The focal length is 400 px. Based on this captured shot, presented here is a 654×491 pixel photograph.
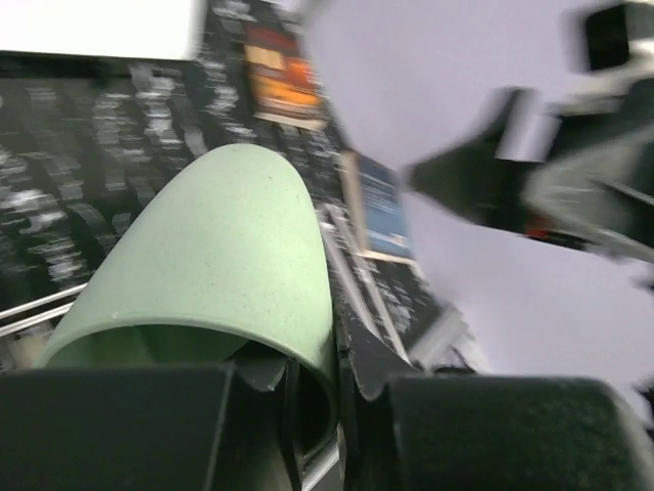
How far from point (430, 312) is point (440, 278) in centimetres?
11.0

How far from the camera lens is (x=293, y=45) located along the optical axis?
2.523 feet

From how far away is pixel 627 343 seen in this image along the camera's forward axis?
0.700 m

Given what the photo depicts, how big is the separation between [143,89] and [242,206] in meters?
0.522

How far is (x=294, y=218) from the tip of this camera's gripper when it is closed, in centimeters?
3.8

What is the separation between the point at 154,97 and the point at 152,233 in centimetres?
52.5

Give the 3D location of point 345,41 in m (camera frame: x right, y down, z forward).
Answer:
(0.037, -0.446, 0.850)

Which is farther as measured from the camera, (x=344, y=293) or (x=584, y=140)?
(x=344, y=293)

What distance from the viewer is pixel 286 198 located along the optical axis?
0.132 m

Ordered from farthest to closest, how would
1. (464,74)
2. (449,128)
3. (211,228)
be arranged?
(449,128) → (464,74) → (211,228)

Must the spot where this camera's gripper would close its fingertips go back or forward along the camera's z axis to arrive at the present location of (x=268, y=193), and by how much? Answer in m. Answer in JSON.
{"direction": "back", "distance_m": 0.022}

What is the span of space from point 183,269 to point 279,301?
0.023m

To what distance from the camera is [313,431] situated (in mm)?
108

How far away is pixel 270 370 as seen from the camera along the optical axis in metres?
0.077

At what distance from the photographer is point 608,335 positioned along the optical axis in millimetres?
716

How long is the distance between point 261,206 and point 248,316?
4.4 centimetres

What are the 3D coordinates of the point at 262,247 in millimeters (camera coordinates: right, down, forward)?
(-17, -1, 105)

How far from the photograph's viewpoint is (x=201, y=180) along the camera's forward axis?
0.414 feet

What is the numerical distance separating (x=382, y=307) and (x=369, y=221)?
0.158m

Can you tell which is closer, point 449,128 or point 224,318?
point 224,318

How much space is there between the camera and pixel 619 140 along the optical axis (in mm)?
174

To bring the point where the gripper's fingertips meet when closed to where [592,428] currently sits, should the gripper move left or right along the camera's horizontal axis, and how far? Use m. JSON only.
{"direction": "right", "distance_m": 0.023}

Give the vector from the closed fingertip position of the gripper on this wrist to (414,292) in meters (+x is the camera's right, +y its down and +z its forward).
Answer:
(0.173, 0.066, 0.647)

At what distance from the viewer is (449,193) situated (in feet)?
0.850

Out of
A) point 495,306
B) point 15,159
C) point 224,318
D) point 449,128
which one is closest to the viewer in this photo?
point 224,318

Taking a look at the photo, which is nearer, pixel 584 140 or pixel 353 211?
pixel 584 140

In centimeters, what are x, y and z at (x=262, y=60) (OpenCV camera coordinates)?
(-11.7, -33.1, 69.8)
